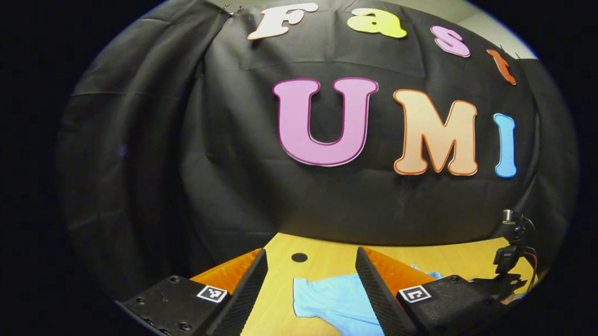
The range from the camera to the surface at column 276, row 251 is 52 centimetres.
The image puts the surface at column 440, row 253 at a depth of 40 centimetres.
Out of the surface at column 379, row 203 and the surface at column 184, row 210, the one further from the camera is the surface at column 184, row 210.
